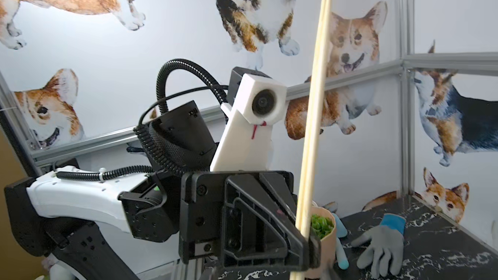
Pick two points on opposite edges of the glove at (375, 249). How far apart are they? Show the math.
Actual size: about 14.6 cm
Edges: (373, 279), (378, 225)
Size in the image = sqrt((378 - 373)^2 + (279 - 225)^2) = 54 px
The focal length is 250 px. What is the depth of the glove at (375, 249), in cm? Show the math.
Depth = focal length * actual size / size in the image = 250 * 14.6 / 54 = 67.6 cm
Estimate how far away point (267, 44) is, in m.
0.654
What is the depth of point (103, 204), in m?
0.296
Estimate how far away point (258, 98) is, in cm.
18.0
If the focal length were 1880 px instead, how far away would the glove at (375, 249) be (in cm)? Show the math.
Depth = focal length * actual size / size in the image = 1880 * 14.6 / 54 = 508.3 cm
